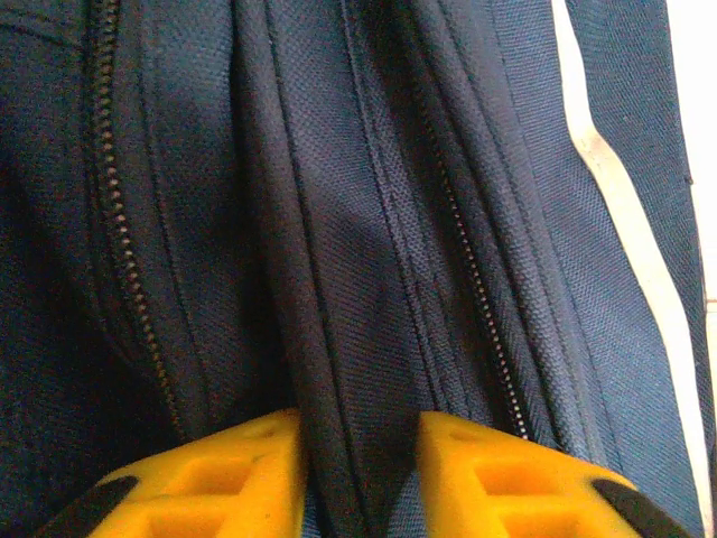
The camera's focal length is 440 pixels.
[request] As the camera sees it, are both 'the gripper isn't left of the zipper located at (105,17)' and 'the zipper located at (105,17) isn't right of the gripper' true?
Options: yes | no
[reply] yes
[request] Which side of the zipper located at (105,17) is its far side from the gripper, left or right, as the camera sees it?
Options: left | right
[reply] left
